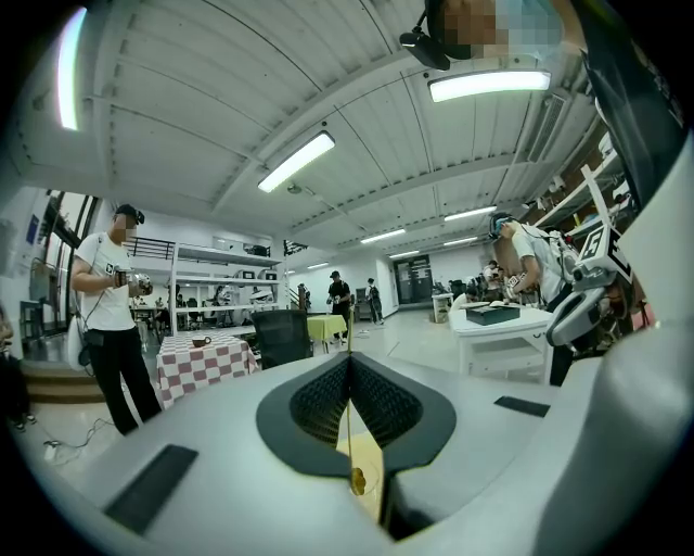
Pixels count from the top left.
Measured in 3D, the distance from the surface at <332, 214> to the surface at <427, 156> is 7 feet.
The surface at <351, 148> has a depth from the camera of 6 feet.
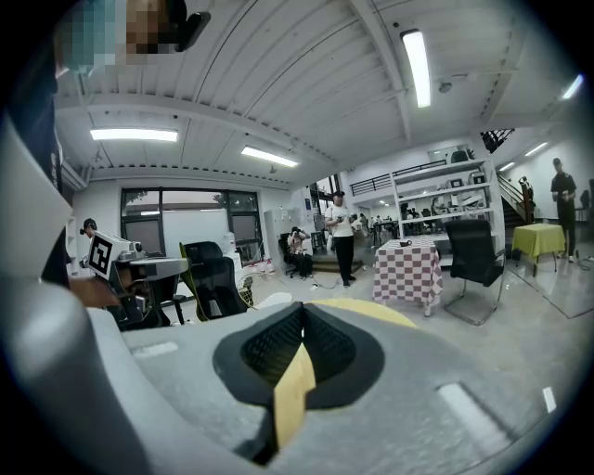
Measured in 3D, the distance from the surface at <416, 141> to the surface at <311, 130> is 8 feet.
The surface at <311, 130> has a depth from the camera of 8 feet.
